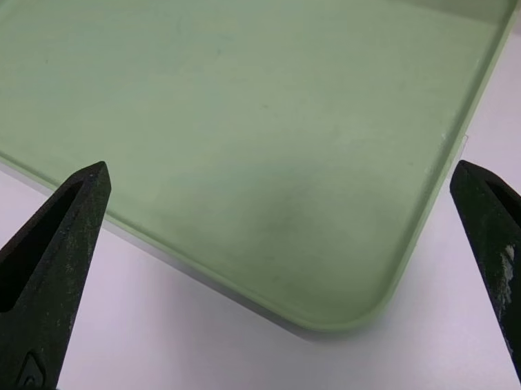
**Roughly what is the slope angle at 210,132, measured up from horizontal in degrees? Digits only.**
1

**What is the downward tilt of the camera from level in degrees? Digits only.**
62

